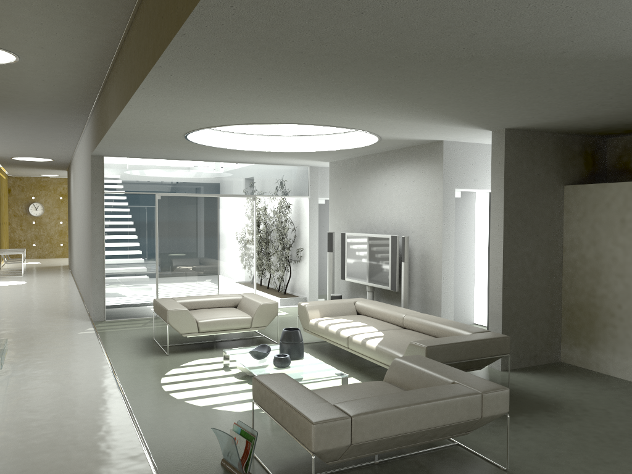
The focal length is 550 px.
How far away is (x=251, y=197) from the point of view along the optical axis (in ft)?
32.8

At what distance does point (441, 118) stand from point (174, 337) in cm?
480

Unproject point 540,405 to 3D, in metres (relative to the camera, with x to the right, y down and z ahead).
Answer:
(2.06, 1.54, 5.00)

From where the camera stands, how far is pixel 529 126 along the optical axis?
231 inches

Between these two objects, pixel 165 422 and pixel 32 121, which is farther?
pixel 32 121

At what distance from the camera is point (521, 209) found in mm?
6183

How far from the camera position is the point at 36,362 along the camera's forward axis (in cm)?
641

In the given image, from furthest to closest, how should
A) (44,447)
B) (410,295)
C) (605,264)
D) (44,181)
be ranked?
(44,181) > (410,295) > (605,264) > (44,447)

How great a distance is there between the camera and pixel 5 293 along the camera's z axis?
12.1 m

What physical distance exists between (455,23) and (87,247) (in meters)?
8.69

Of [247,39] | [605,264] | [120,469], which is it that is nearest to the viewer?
[247,39]

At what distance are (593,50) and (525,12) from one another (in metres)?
0.87

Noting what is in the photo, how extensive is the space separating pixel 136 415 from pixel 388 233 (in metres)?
4.58

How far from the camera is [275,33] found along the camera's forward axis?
116 inches

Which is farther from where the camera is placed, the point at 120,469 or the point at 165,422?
the point at 165,422

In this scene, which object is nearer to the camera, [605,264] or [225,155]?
[605,264]

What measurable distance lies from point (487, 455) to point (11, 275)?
50.9 ft

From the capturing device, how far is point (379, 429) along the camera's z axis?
3218mm

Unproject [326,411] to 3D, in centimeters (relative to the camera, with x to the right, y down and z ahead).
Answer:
(6, 102, 321)

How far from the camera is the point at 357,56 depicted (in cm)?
335

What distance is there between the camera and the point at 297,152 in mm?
8294

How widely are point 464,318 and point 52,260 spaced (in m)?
18.3

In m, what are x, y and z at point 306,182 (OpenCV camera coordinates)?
(-0.18, -1.05, 10.52)
